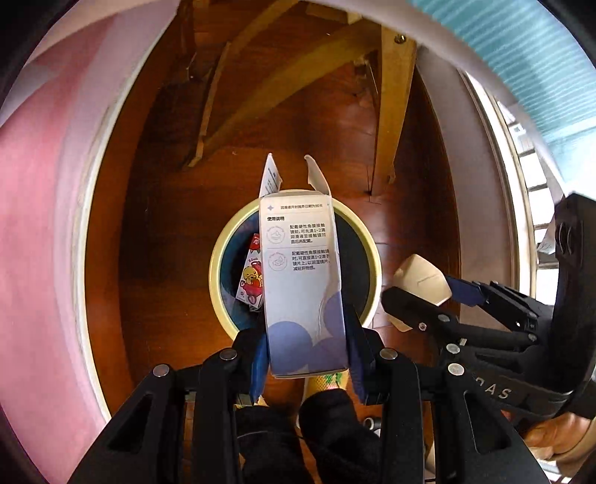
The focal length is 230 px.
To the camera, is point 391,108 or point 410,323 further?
point 391,108

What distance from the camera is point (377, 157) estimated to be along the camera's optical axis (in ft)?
1.33

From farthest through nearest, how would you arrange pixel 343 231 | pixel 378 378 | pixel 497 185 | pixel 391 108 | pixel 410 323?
pixel 497 185 > pixel 343 231 > pixel 391 108 > pixel 410 323 > pixel 378 378

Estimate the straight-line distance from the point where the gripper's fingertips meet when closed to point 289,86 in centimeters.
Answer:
25.6

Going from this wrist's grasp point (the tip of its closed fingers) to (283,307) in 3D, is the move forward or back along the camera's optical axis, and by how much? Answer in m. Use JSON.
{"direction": "back", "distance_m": 0.039}

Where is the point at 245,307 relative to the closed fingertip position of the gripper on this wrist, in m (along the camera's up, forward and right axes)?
(-0.066, 0.296, -0.120)

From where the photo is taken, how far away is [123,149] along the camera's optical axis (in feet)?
0.87

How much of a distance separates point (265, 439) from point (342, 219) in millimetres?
443

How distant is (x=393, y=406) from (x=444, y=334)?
0.06 meters

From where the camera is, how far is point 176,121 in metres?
0.47

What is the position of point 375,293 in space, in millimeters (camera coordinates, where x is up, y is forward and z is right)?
(-56, 325, 100)

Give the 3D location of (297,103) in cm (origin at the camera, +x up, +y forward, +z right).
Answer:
(44.8, 56.7, -2.9)

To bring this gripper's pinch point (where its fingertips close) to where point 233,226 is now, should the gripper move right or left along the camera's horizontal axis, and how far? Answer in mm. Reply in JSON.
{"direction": "left", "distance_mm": 88}

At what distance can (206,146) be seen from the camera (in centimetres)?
35.5

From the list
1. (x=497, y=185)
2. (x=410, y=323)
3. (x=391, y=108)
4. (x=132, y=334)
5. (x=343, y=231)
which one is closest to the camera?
(x=410, y=323)

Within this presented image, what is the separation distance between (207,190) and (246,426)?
21.14 inches

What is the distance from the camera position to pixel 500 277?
0.48m

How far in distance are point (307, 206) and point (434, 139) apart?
87.1 cm

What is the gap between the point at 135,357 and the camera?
0.42m

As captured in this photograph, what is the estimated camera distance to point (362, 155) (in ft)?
2.05

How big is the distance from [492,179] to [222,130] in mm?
713

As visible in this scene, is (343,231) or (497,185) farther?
(497,185)

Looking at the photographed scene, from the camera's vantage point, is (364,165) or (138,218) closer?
(138,218)

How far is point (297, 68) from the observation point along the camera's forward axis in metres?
0.19

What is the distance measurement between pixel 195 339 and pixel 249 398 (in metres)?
0.51

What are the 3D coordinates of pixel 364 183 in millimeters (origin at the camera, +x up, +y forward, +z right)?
(207, 624, 163)

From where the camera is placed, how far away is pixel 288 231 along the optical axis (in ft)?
0.33
